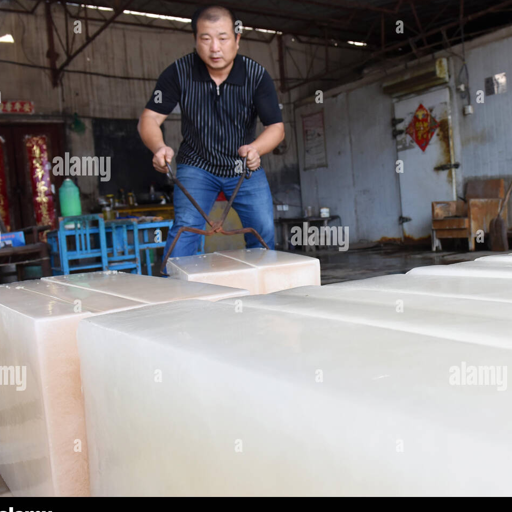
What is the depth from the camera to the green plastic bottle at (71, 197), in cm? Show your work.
Opposite edges: (67, 177), (71, 216)
True size across the line of sight ~ 38.8 cm
Apparent size = sqrt((71 - 67)**2 + (216 - 177)**2) = 39 px
Focal length ~ 550 px
Depth = focal length * true size / apparent size = 550 * 38.8 / 39 = 547.2 cm
